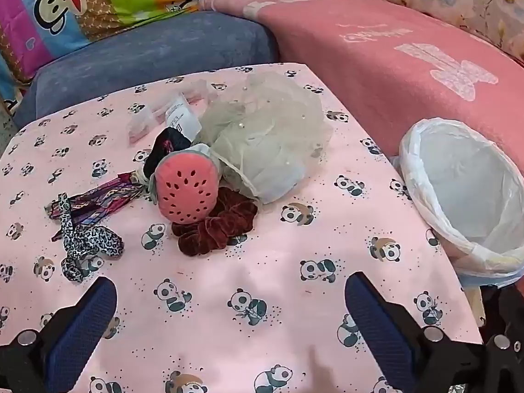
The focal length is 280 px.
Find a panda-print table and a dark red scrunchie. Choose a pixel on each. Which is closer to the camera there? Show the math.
Panda-print table: at (228, 355), depth ~ 21.1 cm
Dark red scrunchie: at (214, 228), depth ~ 26.3 cm
Compare the depths: 21.1 < 26.3
Answer: panda-print table
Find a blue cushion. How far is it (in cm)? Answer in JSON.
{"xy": [154, 51], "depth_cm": 69.6}
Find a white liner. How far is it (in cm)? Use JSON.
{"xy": [467, 194], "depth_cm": 38.2}
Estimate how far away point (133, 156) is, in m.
0.39
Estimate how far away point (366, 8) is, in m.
0.72
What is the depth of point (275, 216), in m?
0.30
